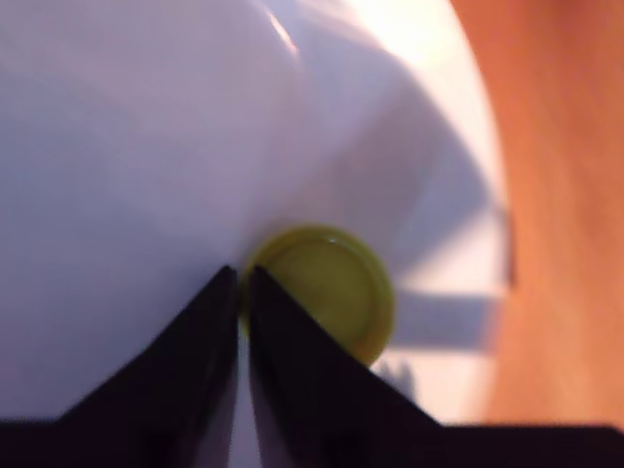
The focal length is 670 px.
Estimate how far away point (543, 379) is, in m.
0.169
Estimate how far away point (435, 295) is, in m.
0.142
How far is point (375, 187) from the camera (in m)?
0.145
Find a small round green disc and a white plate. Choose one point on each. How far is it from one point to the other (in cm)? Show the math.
Small round green disc: at (322, 265), depth: about 13.8 cm
White plate: at (42, 102), depth: about 13.2 cm
Gap across the image: about 6.5 cm
Depth gap = 13.8 - 13.2 = 0.6 cm
Total distance = sqrt(gap across the image^2 + depth gap^2) = sqrt(6.5^2 + 0.6^2) = 6.5 cm
